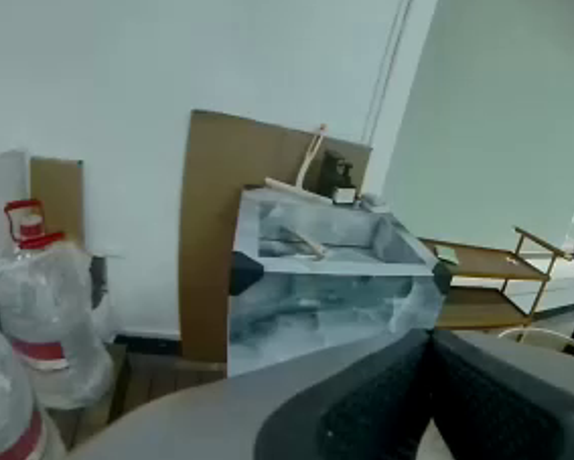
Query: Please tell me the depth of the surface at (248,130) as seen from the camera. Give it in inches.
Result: The z-distance from the camera to the surface at (248,130) is 40in.
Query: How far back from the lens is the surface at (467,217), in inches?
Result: Along the camera's viewing axis, the surface at (467,217) is 58in out.
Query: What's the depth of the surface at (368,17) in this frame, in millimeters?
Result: The estimated depth of the surface at (368,17) from the camera is 890mm.
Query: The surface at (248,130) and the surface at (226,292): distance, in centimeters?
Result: The vector from the surface at (248,130) to the surface at (226,292) has a length of 62cm.
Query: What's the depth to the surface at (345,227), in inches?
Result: The surface at (345,227) is at a depth of 41in.
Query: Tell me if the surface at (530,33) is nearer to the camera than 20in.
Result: nope
